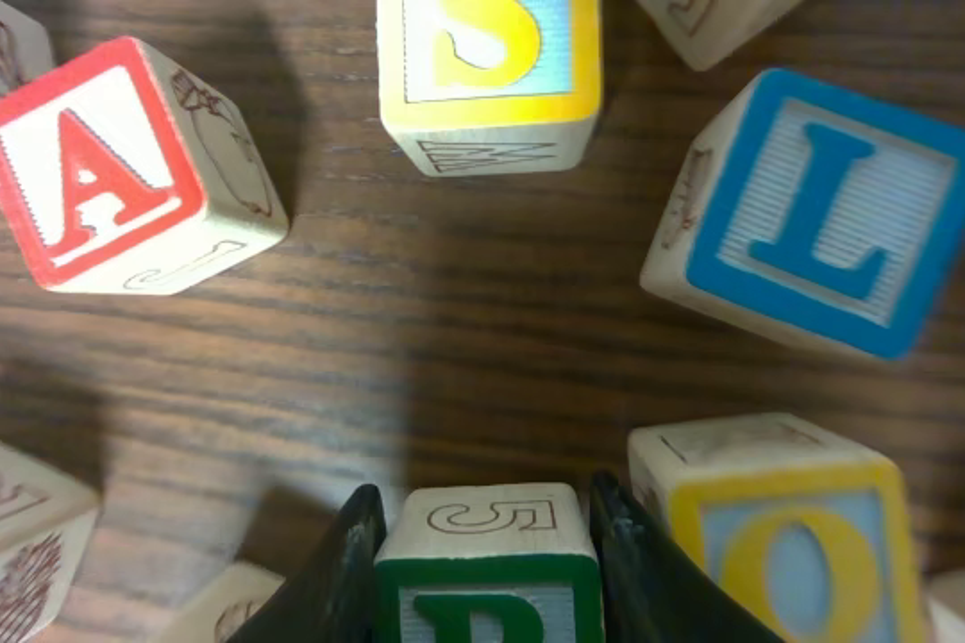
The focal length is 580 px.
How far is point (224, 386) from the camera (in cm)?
11.3
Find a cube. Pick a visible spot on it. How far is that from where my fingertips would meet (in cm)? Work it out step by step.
Where the fingertips would meet: pixel (468, 531), depth ~ 9.5 cm
Cube: pixel (140, 199), depth ~ 8.2 cm
Ahead = object depth - fingertip depth = 8.2 - 9.5 = -1.3 cm
Right of the fingertips ~ -4.7 cm
Down from the fingertips ~ -5.2 cm
Total distance = sqrt(ahead**2 + right**2 + down**2) = sqrt((-1.3)**2 + (-4.7)**2 + (-5.2)**2) = 7.1 cm
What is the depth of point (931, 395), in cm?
10.0
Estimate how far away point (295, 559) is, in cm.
11.3
